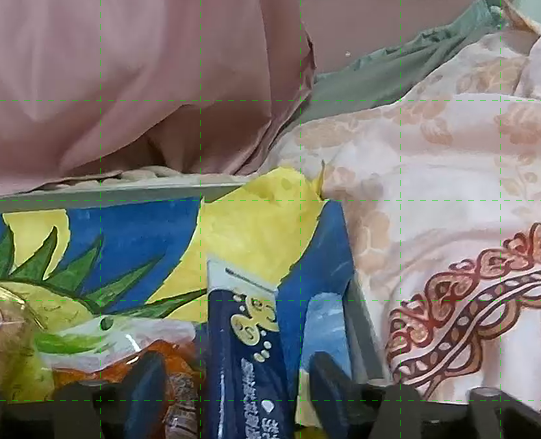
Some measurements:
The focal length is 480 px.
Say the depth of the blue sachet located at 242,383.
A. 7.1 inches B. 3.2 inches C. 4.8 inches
A
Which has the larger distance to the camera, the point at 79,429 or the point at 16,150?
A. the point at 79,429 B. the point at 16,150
B
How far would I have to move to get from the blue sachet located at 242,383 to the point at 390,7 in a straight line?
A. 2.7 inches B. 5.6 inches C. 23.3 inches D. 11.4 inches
C
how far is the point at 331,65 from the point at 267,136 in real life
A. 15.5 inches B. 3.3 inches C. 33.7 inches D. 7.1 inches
D
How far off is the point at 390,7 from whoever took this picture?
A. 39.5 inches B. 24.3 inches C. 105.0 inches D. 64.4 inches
B
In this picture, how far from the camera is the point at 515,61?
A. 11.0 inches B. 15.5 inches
B
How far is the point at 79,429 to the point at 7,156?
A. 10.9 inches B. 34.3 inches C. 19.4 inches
C
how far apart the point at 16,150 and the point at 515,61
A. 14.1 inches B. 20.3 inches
B
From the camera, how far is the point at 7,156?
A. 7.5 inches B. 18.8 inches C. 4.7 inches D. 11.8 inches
B
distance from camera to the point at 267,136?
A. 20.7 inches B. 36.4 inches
A
